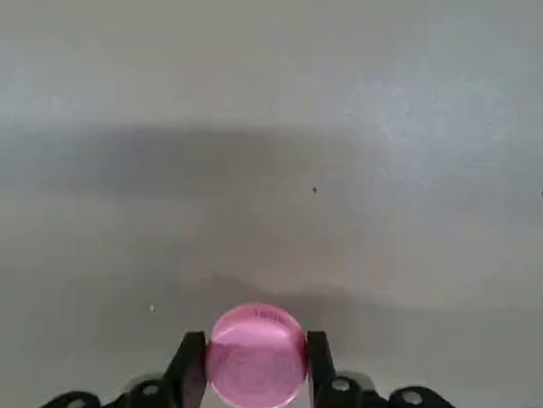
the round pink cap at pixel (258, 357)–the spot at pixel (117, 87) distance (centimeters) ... 13
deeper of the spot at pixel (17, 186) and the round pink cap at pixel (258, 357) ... spot at pixel (17, 186)
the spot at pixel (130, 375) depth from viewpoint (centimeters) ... 20
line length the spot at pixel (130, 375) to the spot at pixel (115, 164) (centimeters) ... 11
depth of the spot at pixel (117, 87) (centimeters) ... 18
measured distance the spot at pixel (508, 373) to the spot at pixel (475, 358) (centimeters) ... 2
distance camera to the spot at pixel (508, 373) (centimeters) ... 19
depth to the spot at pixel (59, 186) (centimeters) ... 19
